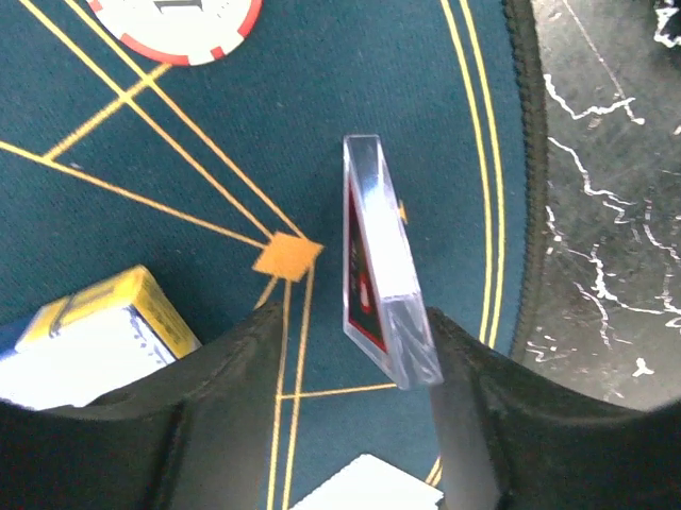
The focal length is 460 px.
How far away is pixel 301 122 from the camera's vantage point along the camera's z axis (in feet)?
0.418

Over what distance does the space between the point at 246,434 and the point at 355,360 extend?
0.082m

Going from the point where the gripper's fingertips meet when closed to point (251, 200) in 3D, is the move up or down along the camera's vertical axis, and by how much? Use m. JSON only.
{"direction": "up", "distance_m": 0.035}

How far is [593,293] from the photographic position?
0.189m

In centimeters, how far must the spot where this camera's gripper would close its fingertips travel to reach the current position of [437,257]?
3.7

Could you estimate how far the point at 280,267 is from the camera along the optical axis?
150 millimetres

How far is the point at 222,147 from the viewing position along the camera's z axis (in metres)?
0.127

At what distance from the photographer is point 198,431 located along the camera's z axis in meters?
0.069

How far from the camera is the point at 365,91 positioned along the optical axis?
126mm

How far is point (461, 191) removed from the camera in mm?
147

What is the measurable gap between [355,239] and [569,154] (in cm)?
8.3

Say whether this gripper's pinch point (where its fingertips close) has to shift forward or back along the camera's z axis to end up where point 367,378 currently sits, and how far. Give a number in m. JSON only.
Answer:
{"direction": "forward", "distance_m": 0.034}

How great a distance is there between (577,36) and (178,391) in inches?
5.59

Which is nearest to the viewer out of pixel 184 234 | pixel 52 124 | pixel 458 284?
pixel 52 124

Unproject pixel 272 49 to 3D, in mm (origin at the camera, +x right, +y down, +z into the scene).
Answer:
(-17, -52, 117)

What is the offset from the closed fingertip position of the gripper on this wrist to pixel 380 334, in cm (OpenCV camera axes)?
(0.6, 0.0, -4.0)

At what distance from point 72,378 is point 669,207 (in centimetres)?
21.5

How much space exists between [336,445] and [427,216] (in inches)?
4.46

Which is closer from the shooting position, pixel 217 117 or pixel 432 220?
pixel 217 117

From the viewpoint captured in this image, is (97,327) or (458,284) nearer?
(97,327)

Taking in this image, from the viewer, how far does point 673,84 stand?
14.6cm

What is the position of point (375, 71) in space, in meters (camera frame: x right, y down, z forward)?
(0.009, -0.049, 0.124)

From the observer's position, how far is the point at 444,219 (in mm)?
151

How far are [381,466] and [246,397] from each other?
141 millimetres

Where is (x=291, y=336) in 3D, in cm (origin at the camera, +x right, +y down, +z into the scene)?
(-1.8, 2.9, 16.5)

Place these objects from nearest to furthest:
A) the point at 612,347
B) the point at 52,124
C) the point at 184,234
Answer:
the point at 52,124 → the point at 184,234 → the point at 612,347

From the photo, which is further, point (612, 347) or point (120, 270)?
point (612, 347)
